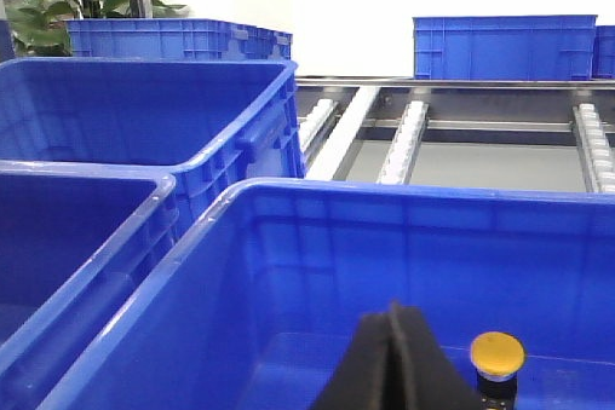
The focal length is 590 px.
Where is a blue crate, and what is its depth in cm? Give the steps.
Location: (526, 46)
Edge pixels: (415, 47), (592, 47)
Span in the image = 592 - 415 = 177 px
Real span ≈ 42.0 cm
Distance = focal length · real span / span in the image = 590 · 42.0 / 177 = 140.0 cm
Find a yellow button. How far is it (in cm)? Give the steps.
Location: (496, 351)
Edge pixels: (471, 354), (524, 354)
Span in the image = 524 - 471 = 53 px
Real span ≈ 3.7 cm
Distance = focal length · real span / span in the image = 590 · 3.7 / 53 = 41.2 cm
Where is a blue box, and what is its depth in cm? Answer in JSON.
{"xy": [74, 115], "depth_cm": 87.7}
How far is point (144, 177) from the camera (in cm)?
50.7
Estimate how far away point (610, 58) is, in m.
1.728
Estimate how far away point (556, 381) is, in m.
0.498
